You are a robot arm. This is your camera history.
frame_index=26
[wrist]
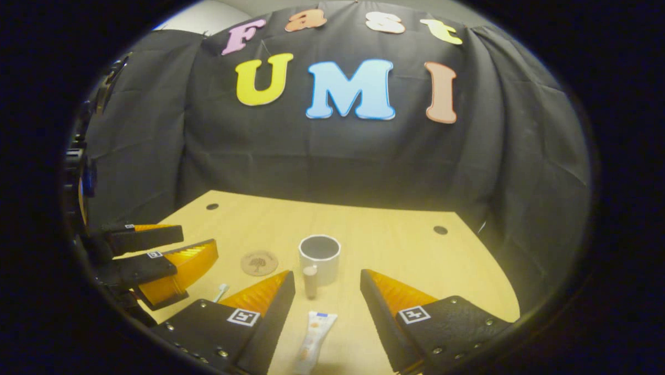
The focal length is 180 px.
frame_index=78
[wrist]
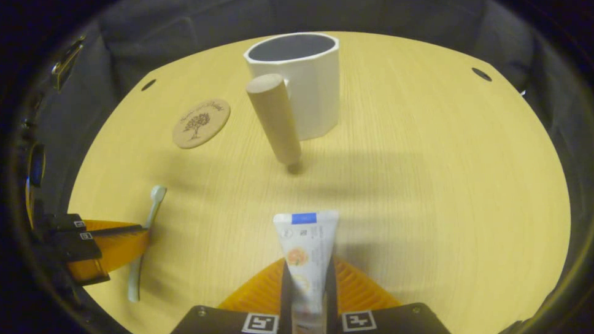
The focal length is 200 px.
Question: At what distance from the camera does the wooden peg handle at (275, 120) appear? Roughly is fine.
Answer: 0.11 meters.

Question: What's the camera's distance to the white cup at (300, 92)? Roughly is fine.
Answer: 0.13 meters.

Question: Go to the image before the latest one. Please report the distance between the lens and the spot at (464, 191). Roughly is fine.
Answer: 0.64 meters.

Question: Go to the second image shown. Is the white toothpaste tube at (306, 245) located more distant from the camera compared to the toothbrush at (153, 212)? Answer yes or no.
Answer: No.

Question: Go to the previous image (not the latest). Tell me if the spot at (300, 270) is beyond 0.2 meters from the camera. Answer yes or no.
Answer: Yes.

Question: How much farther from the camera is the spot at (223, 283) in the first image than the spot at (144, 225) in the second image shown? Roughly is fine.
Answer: 0.08 meters.

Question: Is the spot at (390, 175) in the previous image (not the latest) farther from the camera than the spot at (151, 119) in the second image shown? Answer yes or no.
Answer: Yes.

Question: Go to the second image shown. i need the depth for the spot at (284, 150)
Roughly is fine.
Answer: 0.14 meters.

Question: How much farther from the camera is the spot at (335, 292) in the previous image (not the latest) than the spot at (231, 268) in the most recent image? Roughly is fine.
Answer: 0.14 meters.

